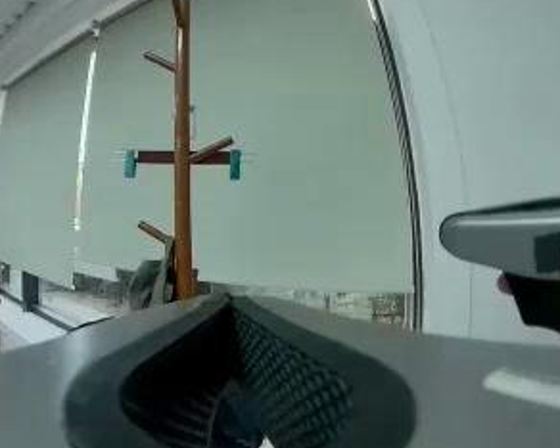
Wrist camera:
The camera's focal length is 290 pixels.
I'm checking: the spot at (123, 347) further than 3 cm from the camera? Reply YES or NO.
YES
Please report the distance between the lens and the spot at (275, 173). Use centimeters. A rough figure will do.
about 111 cm
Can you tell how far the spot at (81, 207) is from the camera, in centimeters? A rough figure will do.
about 148 cm
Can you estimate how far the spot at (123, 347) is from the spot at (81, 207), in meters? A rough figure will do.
about 1.80 m
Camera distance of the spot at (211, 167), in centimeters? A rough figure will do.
about 119 cm
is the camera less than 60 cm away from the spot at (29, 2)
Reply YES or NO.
NO
